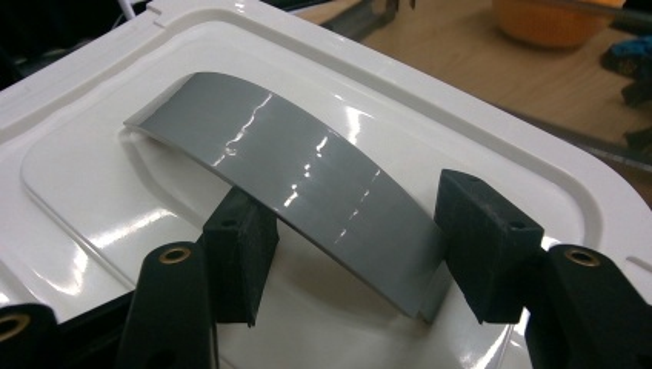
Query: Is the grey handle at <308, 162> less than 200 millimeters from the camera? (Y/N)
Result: Y
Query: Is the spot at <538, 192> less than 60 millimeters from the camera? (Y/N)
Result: N
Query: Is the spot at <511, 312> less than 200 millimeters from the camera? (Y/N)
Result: Y
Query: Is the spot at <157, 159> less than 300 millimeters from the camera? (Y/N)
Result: Y
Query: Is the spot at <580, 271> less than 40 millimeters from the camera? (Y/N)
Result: N
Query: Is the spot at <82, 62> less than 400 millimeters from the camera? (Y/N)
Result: Y
